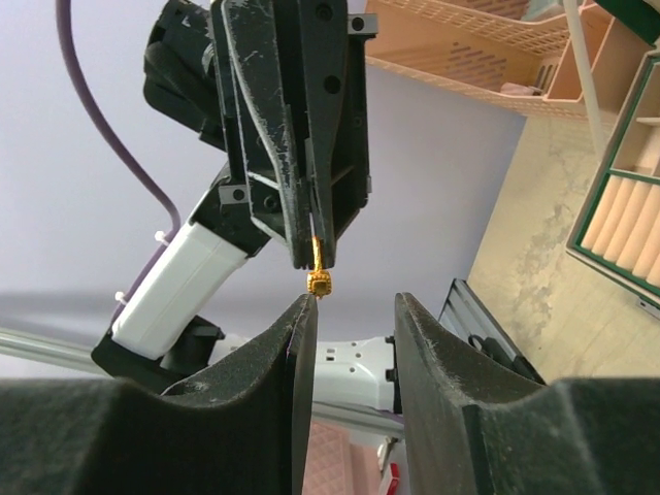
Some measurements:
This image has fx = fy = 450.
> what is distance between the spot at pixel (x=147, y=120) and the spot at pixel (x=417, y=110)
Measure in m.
Approx. 0.401 meters.
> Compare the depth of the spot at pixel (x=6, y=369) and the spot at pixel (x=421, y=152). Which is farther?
The spot at pixel (x=6, y=369).
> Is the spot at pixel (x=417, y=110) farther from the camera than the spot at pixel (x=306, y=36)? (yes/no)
Yes.
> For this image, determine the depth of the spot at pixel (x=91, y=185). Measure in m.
Approx. 0.707 meters.
